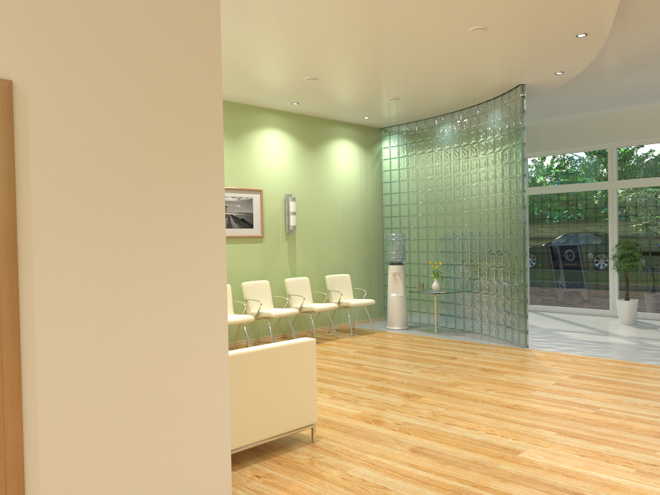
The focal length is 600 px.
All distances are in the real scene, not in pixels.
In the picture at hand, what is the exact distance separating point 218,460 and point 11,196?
167 cm

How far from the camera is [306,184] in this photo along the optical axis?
9.18m

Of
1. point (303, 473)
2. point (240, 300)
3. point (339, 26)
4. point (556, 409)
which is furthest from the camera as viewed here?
point (240, 300)

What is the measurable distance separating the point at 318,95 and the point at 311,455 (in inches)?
205

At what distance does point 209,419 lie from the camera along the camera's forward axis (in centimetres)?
312

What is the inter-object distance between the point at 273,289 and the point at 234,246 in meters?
0.93

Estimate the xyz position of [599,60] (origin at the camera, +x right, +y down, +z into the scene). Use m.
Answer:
(3.21, -2.22, 7.09)

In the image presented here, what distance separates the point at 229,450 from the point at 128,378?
2.43ft

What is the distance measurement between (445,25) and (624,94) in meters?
4.80

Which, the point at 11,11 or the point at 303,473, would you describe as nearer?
the point at 11,11

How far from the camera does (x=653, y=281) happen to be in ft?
32.2

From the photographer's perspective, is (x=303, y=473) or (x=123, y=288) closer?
(x=123, y=288)

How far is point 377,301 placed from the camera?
10347 mm

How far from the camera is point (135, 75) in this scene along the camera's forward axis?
284 cm

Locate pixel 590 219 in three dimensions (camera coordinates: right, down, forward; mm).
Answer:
(4604, -488, 10518)

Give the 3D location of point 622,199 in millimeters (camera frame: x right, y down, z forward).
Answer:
(4983, -826, 10122)

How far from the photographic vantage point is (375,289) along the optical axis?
10311 mm

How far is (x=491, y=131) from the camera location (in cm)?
836

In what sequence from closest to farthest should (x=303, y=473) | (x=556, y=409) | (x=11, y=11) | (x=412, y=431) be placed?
(x=11, y=11) → (x=303, y=473) → (x=412, y=431) → (x=556, y=409)

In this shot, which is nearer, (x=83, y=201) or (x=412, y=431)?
(x=83, y=201)

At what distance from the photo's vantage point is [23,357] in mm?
2485

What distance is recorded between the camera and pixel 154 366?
290 cm

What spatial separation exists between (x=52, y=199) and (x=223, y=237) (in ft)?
2.92
